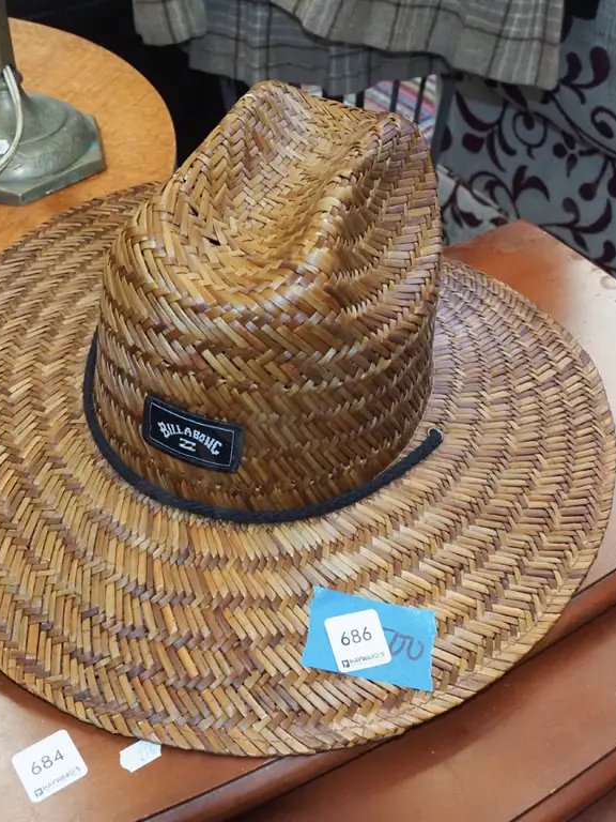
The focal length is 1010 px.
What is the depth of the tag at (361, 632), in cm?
51.8
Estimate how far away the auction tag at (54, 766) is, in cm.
48.9
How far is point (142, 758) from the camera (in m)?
0.49
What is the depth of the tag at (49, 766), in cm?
48.9
